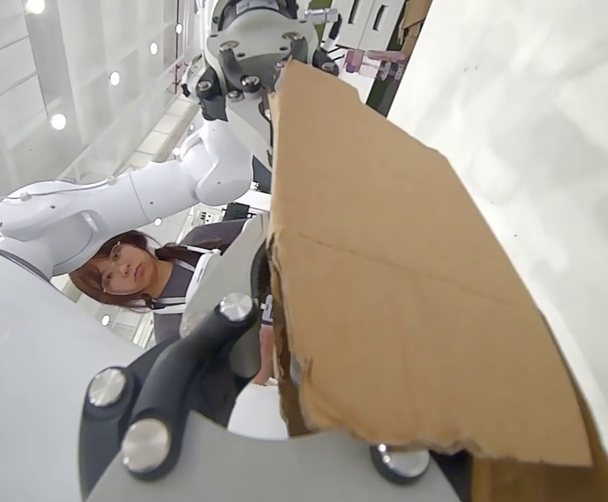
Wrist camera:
Question: Range to the carton at (385, 276) in centimetres? Answer in a sentence.
Answer: The camera is separated from the carton at (385, 276) by 8 cm.

Question: Can you estimate how far the carton at (385, 276) is from the spot at pixel (179, 23) in centimetres? Answer in a sentence.
Answer: The spot at pixel (179, 23) and the carton at (385, 276) sit about 767 cm from each other.

Question: What's the camera's distance to the spot at pixel (161, 9) in centimetres? Answer in a sentence.
Answer: The estimated depth of the spot at pixel (161, 9) from the camera is 554 cm.

Question: Guess how far the spot at pixel (236, 101) is from the lens. (Unit: centimetres) Answer in a sentence.
Answer: The spot at pixel (236, 101) appears at a camera distance of 19 cm.

Question: If you measured straight from the spot at pixel (161, 9) to the spot at pixel (236, 101) with a ruler, what would you get in centimetres? Answer in a sentence.
Answer: Measured point to point, the spot at pixel (161, 9) and the spot at pixel (236, 101) are 734 cm apart.

Question: State how much farther from the camera the spot at pixel (179, 23) is than the spot at pixel (16, 51). (Unit: centimetres) Answer in a sentence.
Answer: The extra depth of the spot at pixel (179, 23) over the spot at pixel (16, 51) is 245 cm.

